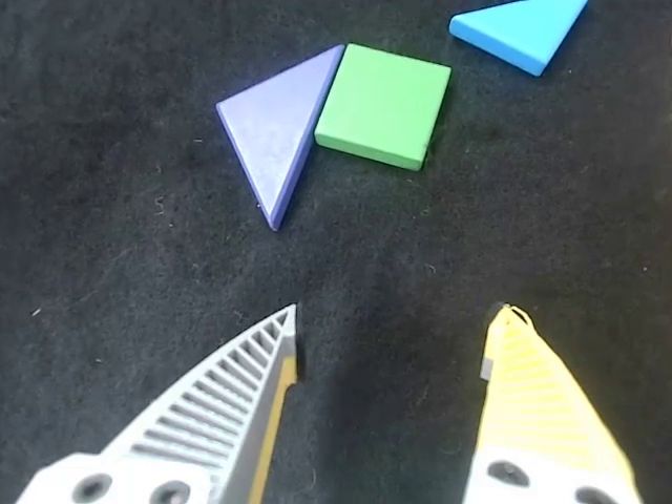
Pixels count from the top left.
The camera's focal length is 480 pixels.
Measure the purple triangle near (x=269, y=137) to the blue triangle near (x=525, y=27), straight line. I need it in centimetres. Approximately 9.4 cm.
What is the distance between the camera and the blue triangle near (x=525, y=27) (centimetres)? The camera is 16.1 cm from the blue triangle near (x=525, y=27).
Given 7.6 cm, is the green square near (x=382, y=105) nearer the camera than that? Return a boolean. false
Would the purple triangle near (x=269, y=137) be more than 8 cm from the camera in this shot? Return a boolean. true
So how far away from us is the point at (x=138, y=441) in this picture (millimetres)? The depth is 83 mm.
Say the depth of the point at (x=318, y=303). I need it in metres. 0.157 m from the camera.
